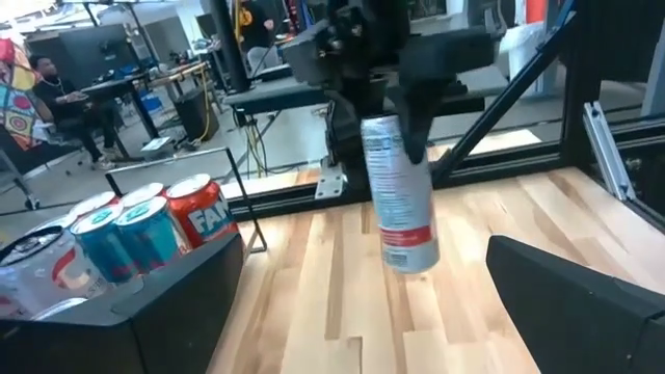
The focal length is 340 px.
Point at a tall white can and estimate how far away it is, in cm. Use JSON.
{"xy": [400, 180], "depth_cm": 30.2}
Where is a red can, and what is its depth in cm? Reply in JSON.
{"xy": [84, 209], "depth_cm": 40.6}
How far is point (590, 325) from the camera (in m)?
0.07
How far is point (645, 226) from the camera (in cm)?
41.2
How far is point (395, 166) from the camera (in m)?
0.30
